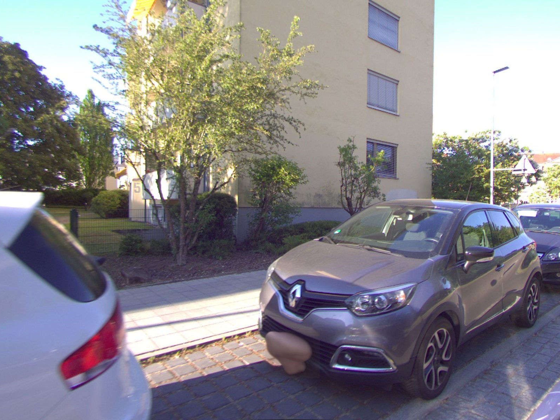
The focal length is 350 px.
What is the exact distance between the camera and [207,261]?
7409mm

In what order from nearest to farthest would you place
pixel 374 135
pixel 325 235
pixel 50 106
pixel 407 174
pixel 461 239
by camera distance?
pixel 461 239
pixel 325 235
pixel 50 106
pixel 374 135
pixel 407 174

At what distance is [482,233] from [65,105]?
714 centimetres

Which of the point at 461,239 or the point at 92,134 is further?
the point at 92,134

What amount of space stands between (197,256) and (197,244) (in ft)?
1.79

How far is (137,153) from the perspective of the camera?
687 cm

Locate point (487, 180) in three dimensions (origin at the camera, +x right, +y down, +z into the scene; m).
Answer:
(9.08, -1.24, 14.85)

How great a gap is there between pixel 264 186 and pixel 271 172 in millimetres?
443

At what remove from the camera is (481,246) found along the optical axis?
3824mm

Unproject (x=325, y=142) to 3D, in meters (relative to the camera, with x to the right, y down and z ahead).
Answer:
(1.68, -2.38, 12.66)

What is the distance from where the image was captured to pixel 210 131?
632 cm

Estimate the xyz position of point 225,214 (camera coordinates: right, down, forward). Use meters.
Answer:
(-1.41, 0.12, 9.10)

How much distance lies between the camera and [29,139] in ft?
125

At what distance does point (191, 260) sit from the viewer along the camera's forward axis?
7418 mm

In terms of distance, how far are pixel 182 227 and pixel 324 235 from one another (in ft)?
13.0

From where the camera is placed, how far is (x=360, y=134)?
1380 centimetres

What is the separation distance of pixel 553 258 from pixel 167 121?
24.0 ft

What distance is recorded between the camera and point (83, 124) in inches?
279

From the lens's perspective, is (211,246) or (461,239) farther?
(211,246)

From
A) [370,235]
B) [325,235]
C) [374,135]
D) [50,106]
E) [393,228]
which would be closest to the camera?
[370,235]

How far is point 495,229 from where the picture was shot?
3.78 meters

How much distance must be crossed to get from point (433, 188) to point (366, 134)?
5.06m
